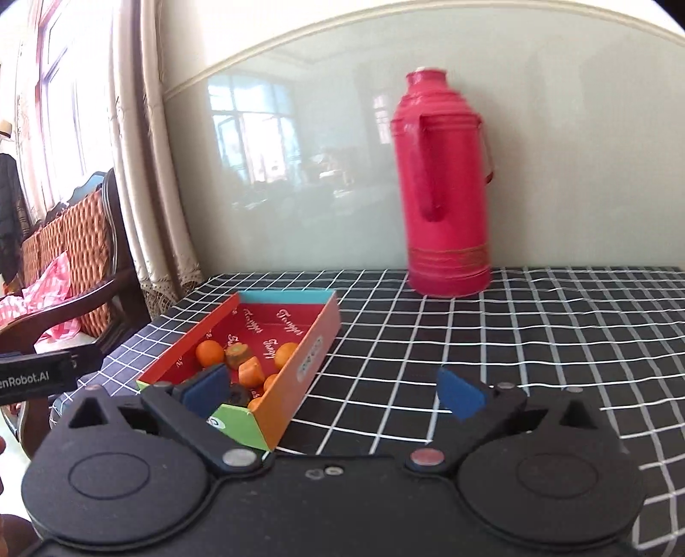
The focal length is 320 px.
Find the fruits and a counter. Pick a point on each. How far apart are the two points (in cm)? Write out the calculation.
Fruits: at (240, 369), depth ≈ 34.2 cm
Counter: at (514, 343), depth ≈ 33.7 cm
Gap in the image plane ≈ 32.3 cm
Depth gap = 34.2 − 33.7 = 0.5 cm
Total distance = √(gap in the image plane² + depth gap²) = √(32.3² + 0.5²) = 32.3 cm
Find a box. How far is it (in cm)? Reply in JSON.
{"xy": [315, 343], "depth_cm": 35.6}
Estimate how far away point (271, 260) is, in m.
0.75
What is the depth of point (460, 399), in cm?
10.1
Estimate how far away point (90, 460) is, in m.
0.04
